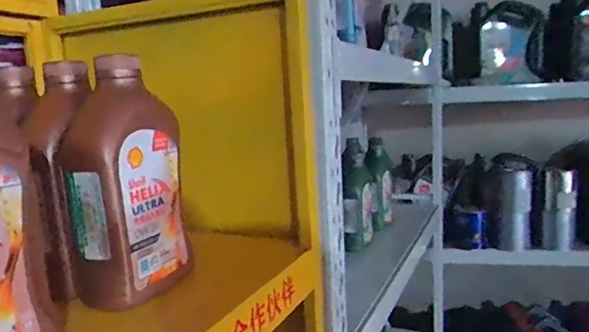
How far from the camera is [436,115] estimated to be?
5.437ft

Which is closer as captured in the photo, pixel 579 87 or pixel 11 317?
pixel 11 317

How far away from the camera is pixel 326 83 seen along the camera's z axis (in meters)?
0.590

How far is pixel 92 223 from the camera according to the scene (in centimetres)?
41.6

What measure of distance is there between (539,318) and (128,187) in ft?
7.002

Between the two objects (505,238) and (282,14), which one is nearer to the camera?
(282,14)

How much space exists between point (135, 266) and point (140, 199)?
58 mm

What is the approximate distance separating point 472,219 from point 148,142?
1.532m

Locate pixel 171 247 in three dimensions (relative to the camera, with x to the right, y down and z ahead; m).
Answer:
(-0.118, 0.079, 0.475)

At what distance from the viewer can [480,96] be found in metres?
1.822

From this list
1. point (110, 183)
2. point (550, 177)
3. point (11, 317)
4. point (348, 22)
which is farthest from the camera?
point (550, 177)

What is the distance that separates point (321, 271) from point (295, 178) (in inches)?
4.77

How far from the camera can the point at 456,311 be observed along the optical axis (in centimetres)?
212.8

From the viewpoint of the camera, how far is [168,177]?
47.4 cm

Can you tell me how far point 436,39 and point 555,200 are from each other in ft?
2.237

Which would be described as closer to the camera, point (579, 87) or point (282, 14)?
point (282, 14)

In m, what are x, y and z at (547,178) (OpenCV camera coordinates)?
(0.857, 0.042, 1.671)

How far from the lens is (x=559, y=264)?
69.10 inches

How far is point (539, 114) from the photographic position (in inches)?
85.08

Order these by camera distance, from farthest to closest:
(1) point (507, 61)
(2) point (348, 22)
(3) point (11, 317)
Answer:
(1) point (507, 61), (2) point (348, 22), (3) point (11, 317)

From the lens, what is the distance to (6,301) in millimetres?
312

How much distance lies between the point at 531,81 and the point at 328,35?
132.8 centimetres

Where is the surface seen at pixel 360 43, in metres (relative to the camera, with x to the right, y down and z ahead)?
(0.129, -0.240, 0.970)
